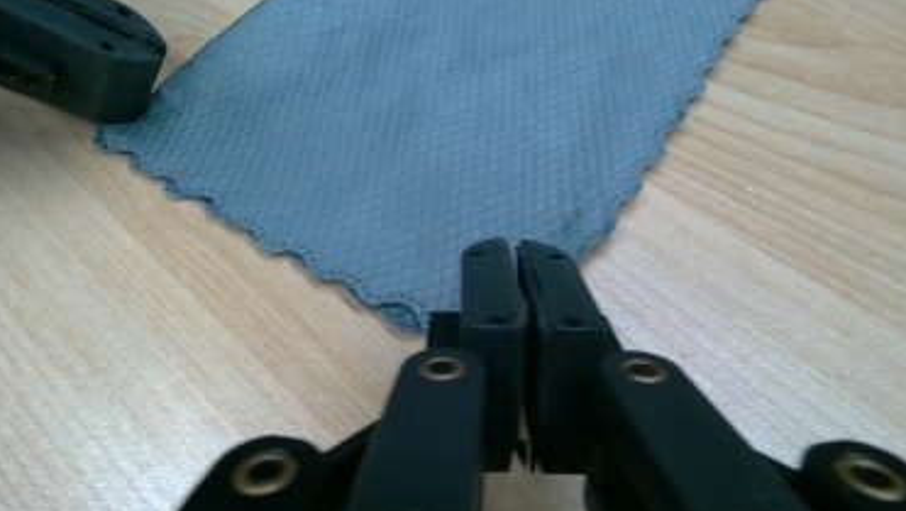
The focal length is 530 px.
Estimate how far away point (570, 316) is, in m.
0.077
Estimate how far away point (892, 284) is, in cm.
11.6
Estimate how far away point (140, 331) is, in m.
0.114
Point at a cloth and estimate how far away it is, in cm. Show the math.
Pixel: (421, 116)
Edge pixels: (123, 152), (660, 152)
Span in pixels = 660 - 123 = 537 px
Real span ≈ 13.9 cm
Distance from the camera = focal length · real span / span in pixels = 530 · 13.9 / 537 = 13.7 cm
